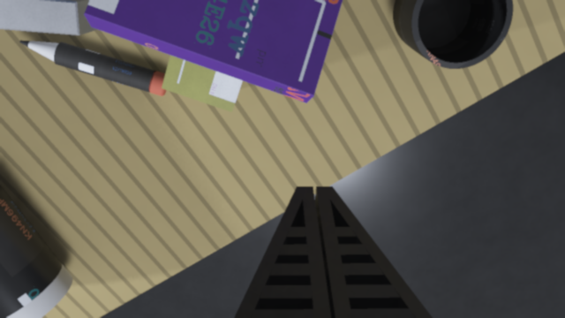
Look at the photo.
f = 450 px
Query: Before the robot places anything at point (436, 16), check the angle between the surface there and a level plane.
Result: 0°
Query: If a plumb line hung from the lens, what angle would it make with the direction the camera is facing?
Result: 22°
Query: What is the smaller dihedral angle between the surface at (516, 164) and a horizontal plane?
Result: 0°
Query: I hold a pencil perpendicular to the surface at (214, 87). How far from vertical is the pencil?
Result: 0°
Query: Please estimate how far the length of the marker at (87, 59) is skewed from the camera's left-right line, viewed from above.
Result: 18°
